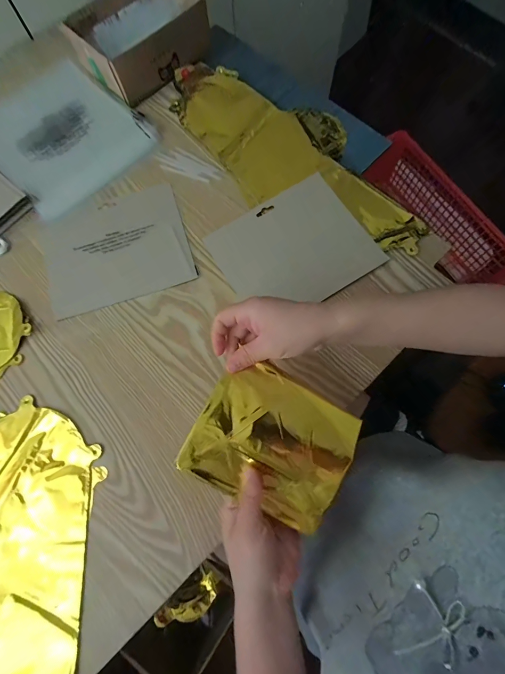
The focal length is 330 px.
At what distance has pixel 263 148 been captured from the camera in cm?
48.8

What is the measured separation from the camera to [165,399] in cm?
39.4

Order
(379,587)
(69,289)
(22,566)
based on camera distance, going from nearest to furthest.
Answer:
(379,587) < (22,566) < (69,289)

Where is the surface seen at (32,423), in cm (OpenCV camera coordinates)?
(-26.1, 10.3, 38.8)

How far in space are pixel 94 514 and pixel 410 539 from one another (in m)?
0.317

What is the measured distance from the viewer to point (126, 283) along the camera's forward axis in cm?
44.0

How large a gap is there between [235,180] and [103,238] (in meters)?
0.205

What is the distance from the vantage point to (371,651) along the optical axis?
0.682 feet

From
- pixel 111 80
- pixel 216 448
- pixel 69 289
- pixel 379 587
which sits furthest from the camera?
pixel 111 80

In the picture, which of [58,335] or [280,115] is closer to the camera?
[58,335]

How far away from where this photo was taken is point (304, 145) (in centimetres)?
47.5

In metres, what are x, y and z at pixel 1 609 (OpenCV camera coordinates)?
(-0.258, 0.281, 0.338)

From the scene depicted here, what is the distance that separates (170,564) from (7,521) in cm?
18.7

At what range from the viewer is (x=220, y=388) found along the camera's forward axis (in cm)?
31.6

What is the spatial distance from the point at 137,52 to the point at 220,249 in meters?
0.324

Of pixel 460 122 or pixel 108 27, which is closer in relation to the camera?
pixel 108 27

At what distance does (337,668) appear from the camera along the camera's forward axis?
0.215 m

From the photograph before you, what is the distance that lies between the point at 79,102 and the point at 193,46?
20.3 centimetres

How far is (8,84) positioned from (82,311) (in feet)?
1.687

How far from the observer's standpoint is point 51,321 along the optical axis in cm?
42.3

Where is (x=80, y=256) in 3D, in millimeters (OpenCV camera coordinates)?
(-236, -111, 450)

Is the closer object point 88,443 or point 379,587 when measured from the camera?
point 379,587

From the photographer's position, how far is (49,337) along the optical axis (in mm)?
420
